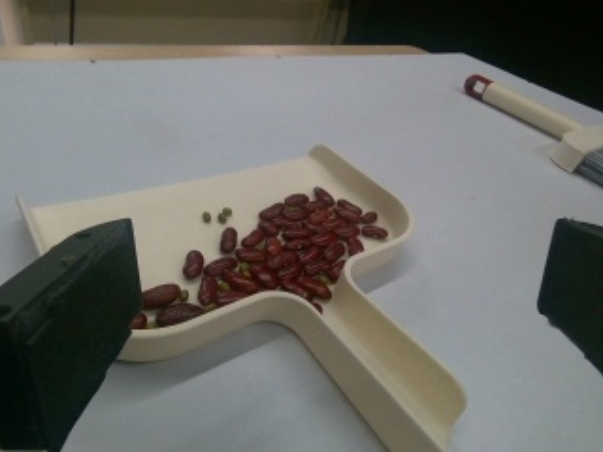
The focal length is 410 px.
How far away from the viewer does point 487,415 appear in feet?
0.511

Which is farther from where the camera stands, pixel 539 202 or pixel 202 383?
pixel 539 202

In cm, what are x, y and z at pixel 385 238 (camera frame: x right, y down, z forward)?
(4.6, 0.7, 22.5)

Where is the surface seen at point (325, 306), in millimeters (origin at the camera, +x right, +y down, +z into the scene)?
(10, 35, 180)

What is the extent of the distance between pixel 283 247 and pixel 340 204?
0.178ft

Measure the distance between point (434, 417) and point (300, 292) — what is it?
6.9 cm

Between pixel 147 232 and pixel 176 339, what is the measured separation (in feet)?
0.221

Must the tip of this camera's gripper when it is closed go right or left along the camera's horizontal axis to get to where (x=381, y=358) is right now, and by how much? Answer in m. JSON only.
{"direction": "right", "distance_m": 0.024}

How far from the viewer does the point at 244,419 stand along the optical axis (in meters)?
0.135

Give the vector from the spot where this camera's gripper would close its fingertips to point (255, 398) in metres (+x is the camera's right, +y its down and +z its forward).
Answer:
(-0.024, 0.058, 0.030)

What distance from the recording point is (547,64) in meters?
0.875

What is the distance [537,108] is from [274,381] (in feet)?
1.478

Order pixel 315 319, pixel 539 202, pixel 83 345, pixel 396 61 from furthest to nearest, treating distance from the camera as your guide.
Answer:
pixel 396 61
pixel 539 202
pixel 315 319
pixel 83 345

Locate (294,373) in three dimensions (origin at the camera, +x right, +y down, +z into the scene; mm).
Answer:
(-3, 55, 152)

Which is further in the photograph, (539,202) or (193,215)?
(539,202)

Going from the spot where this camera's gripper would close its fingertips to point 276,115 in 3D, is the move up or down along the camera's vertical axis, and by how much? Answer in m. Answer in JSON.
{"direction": "up", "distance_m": 0.092}

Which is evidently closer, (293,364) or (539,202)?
(293,364)

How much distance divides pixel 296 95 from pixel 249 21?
140.1 cm

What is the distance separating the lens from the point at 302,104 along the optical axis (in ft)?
1.190

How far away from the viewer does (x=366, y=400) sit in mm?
142

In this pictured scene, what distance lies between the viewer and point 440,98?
0.468 meters

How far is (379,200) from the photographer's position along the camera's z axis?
9.46 inches

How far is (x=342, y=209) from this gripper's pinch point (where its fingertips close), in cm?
11.9

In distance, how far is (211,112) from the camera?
312 millimetres

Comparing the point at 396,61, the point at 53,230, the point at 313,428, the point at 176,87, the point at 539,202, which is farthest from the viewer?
the point at 396,61

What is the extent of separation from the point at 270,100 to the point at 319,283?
22.1cm

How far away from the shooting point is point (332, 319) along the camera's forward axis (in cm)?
17.6
